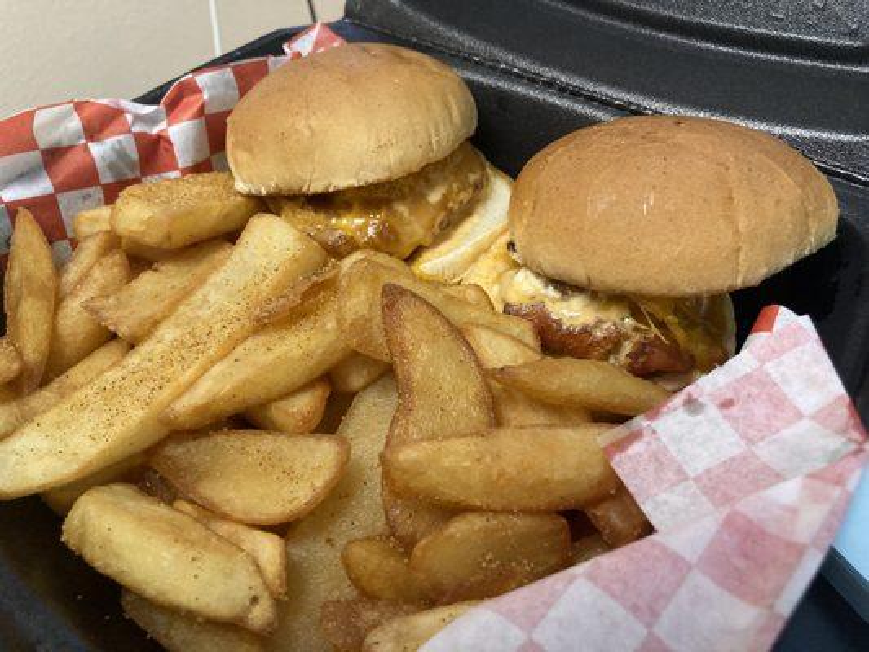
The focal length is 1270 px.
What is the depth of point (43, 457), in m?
0.337
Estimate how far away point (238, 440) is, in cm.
34.6
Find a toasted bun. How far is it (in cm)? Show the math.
Location: (669, 207)
Edge pixels: (512, 211), (835, 204)
Span in the image = sqrt((835 - 512)^2 + (211 - 204)^2) = 323 px
Real span: about 9.2 cm
Distance = focal length * real span / span in the image = 1270 * 9.2 / 323 = 36.2 cm
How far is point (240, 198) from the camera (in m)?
0.422
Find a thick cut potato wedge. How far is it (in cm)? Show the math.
Location: (429, 395)
Edge pixels: (419, 538), (429, 303)
Span in the image = sqrt((429 - 419)^2 + (538 - 303)^2) = 235 px
Real span: about 6.1 cm
Distance = focal length * real span / span in the image = 1270 * 6.1 / 235 = 33.0 cm
